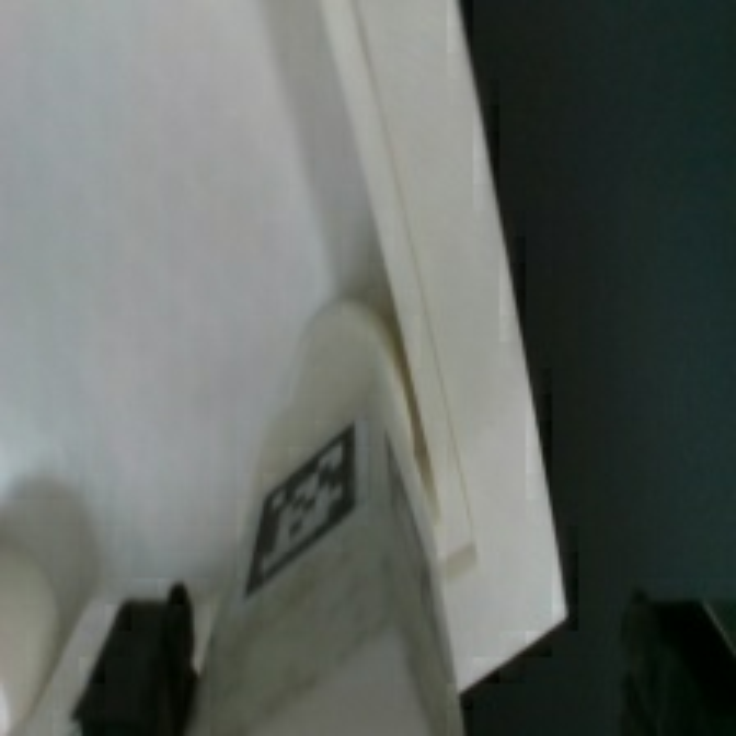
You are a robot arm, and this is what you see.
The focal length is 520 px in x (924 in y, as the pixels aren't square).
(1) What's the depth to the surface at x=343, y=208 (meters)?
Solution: About 0.142 m from the camera.
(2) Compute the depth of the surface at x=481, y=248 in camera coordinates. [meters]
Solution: Maybe 0.120 m.
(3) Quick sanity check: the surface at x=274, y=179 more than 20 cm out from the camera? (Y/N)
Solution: N.
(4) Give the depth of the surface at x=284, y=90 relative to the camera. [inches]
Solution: Looks like 5.3 in.
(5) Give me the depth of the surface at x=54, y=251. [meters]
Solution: Roughly 0.139 m from the viewpoint.
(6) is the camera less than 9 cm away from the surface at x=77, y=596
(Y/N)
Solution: N.
